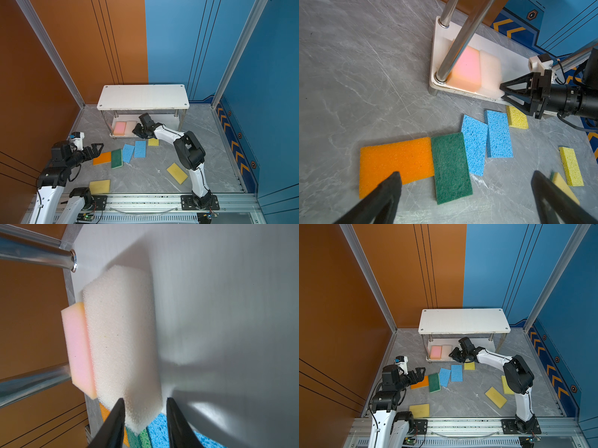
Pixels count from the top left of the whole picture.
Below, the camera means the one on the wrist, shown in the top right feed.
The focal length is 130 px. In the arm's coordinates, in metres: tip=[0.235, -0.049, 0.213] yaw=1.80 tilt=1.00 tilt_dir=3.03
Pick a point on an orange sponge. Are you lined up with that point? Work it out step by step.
Orange sponge: pixel (396, 157)
Going straight down, the gripper lands at: (416, 175)
Gap right in the picture ~ -0.039 m
Gap up in the picture ~ 0.028 m
Picture right, in the arm's axes = (cos(yaw), sin(yaw)) = (cos(1.80), sin(1.80)) = (-0.227, 0.974)
Picture up, in the arm's axes = (-sin(yaw), cos(yaw)) = (-0.974, -0.227)
Move = gap right * picture right + gap up * picture up = -0.039 * (-0.227, 0.974) + 0.028 * (-0.974, -0.227) = (-0.018, -0.044) m
Target = tip + move = (0.235, -0.049) + (-0.018, -0.044) = (0.217, -0.093) m
Distance to move = sqrt((-0.018)**2 + (-0.044)**2) = 0.048 m
Lined up (within 0.02 m)? 0.048 >= 0.02, so no
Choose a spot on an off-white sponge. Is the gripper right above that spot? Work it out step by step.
Off-white sponge: pixel (489, 72)
Going straight down, the gripper lands at: (416, 175)
Gap right in the picture ~ 0.126 m
Gap up in the picture ~ 0.212 m
Picture right, in the arm's axes = (cos(yaw), sin(yaw)) = (cos(1.80), sin(1.80)) = (-0.227, 0.974)
Picture up, in the arm's axes = (-sin(yaw), cos(yaw)) = (-0.974, -0.227)
Move = gap right * picture right + gap up * picture up = 0.126 * (-0.227, 0.974) + 0.212 * (-0.974, -0.227) = (-0.235, 0.075) m
Target = tip + move = (0.235, -0.049) + (-0.235, 0.075) = (0.000, 0.026) m
Distance to move = sqrt((-0.235)**2 + 0.075**2) = 0.247 m
Lined up (within 0.02 m)? 0.247 >= 0.02, so no
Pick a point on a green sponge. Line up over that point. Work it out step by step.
Green sponge: pixel (451, 167)
Going straight down, the gripper lands at: (416, 175)
Gap right in the picture ~ 0.065 m
Gap up in the picture ~ 0.014 m
Picture right, in the arm's axes = (cos(yaw), sin(yaw)) = (cos(1.80), sin(1.80)) = (-0.227, 0.974)
Picture up, in the arm's axes = (-sin(yaw), cos(yaw)) = (-0.974, -0.227)
Move = gap right * picture right + gap up * picture up = 0.065 * (-0.227, 0.974) + 0.014 * (-0.974, -0.227) = (-0.028, 0.060) m
Target = tip + move = (0.235, -0.049) + (-0.028, 0.060) = (0.207, 0.011) m
Distance to move = sqrt((-0.028)**2 + 0.060**2) = 0.066 m
Lined up to begin with (within 0.02 m)? 0.066 >= 0.02, so no
